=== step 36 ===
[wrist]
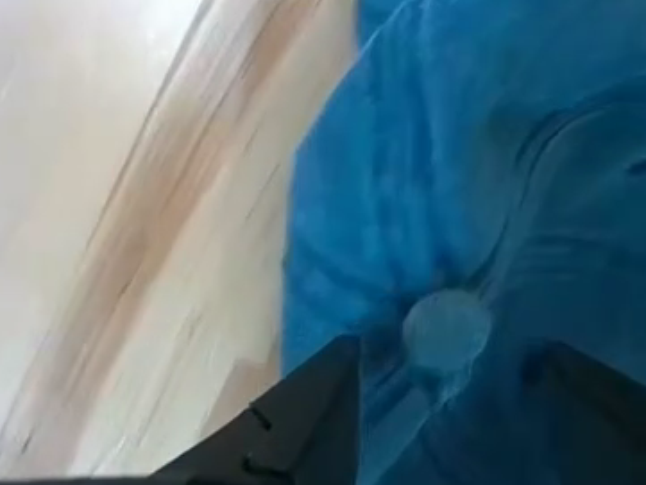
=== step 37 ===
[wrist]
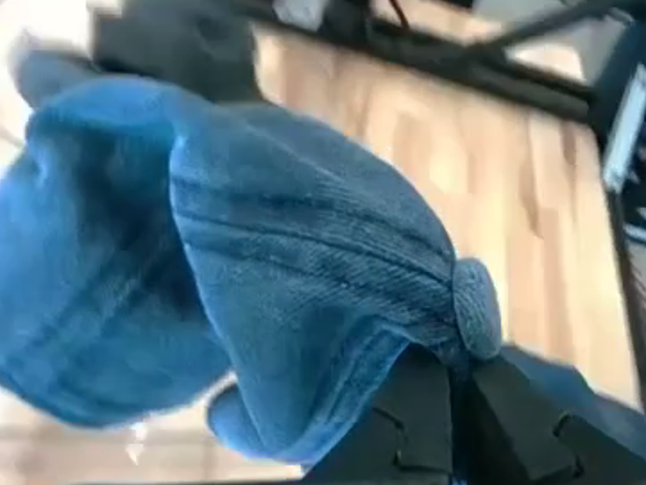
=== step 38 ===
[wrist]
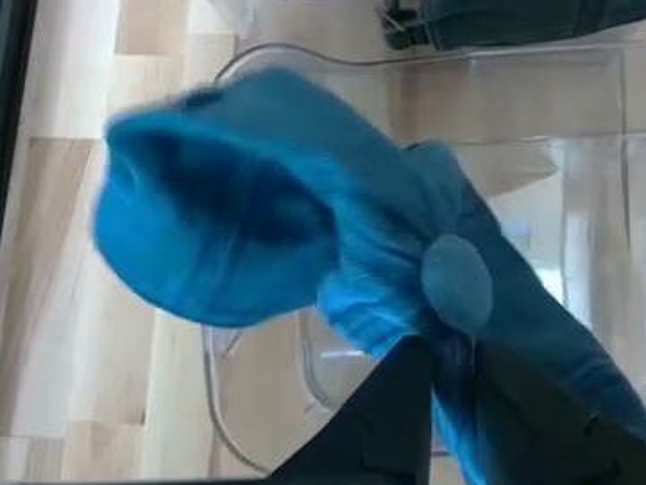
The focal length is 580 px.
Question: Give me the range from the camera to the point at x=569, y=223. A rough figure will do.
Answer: about 310mm

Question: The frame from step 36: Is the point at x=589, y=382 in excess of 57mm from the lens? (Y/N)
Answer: Y

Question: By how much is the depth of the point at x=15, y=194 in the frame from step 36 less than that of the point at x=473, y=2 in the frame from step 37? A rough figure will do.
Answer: 833mm

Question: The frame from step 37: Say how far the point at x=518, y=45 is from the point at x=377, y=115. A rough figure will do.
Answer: about 212mm

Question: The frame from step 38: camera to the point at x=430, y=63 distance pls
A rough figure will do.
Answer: about 343mm

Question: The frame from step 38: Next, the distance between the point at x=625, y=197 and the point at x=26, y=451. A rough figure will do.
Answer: about 363mm

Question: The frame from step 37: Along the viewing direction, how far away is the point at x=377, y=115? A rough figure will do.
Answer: about 682mm

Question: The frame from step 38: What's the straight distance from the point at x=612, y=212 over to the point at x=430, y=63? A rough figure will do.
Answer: about 137mm

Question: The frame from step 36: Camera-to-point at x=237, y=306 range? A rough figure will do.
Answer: about 155mm

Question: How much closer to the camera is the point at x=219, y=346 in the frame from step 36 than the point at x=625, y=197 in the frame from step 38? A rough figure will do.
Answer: 151mm

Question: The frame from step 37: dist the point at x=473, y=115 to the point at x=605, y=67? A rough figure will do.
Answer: about 207mm

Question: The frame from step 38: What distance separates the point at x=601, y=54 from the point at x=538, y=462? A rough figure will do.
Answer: about 324mm

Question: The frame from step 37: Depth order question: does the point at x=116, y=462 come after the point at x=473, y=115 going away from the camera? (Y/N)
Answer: N

